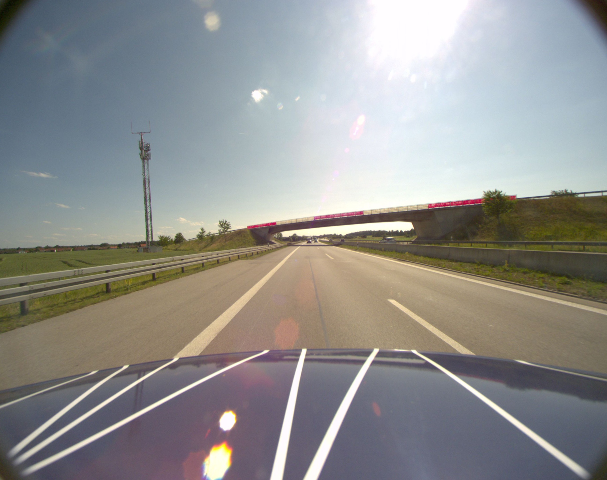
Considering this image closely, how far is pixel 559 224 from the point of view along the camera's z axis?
101 ft

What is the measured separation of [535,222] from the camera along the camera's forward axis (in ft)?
106

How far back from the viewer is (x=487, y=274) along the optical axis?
848cm

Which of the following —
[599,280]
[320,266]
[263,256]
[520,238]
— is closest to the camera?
[599,280]

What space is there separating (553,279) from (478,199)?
143ft

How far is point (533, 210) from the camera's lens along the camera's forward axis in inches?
1356

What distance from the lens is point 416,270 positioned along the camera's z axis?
10.5 m

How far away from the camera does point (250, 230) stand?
70401 mm

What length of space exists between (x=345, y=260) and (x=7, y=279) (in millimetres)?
26146

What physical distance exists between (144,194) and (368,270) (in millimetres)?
81675

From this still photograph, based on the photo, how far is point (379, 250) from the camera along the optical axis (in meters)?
22.7

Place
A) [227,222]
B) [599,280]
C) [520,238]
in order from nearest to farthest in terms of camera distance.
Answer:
[599,280] < [520,238] < [227,222]

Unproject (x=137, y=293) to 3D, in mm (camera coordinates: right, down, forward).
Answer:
(-5620, 1704, 7172)

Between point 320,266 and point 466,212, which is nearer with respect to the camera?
point 320,266

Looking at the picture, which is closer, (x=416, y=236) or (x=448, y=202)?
(x=448, y=202)

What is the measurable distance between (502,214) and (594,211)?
1028 centimetres

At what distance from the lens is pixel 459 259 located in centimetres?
1122

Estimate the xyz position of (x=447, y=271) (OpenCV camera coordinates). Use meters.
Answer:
(6.70, 1.38, 10.02)

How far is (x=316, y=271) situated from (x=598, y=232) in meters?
41.6

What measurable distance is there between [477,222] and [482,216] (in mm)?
1513

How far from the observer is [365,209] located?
51.2 metres

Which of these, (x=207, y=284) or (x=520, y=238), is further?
(x=520, y=238)

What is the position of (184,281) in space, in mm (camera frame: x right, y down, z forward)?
(-5218, 1704, 9245)
